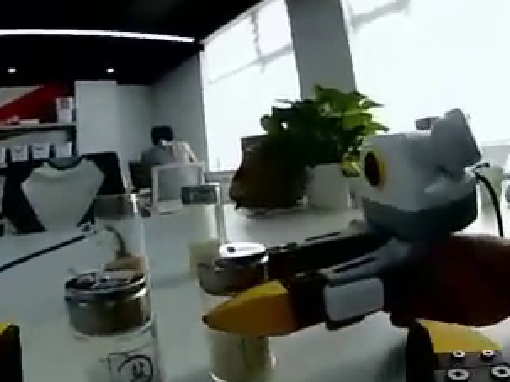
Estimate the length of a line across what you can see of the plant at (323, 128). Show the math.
Real span ≈ 22.8 cm
Endpoints: (318, 164), (329, 87)
Span in pixels = √((329 - 318)² + (164 - 87)²) = 78 px
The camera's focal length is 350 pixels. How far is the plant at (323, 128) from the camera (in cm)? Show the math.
Distance = focal length · real span / span in pixels = 350 · 22.8 / 78 = 102.3 cm
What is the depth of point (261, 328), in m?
0.173
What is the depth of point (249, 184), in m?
1.191
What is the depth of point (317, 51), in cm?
288.5
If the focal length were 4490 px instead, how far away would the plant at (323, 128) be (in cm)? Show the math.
Distance = focal length · real span / span in pixels = 4490 · 22.8 / 78 = 1312.5 cm
